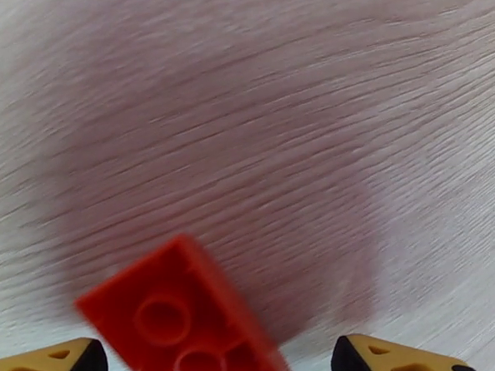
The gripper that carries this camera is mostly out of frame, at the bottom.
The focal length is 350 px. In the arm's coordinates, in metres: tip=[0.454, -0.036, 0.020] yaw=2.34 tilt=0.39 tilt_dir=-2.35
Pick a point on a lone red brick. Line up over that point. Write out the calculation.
Lone red brick: pixel (199, 339)
Spot straight below the gripper: (221, 358)
Error right in the image ≈ -0.004 m
Error up in the image ≈ 0.013 m
Image right, in the arm's axes = (cos(yaw), sin(yaw)) = (cos(2.34), sin(2.34)) = (-0.696, 0.718)
Image up, in the arm's axes = (-sin(yaw), cos(yaw)) = (-0.718, -0.696)
Move = error right × image right + error up × image up = -0.004 × (-0.696, 0.718) + 0.013 × (-0.718, -0.696) = (-0.007, -0.012) m
Target = tip + move = (0.454, -0.036) + (-0.007, -0.012) = (0.447, -0.048) m
Distance to move = √((-0.007)² + (-0.012)²) = 0.014 m
Lined up before moving (within 0.02 m)? 0.014 < 0.02, so yes
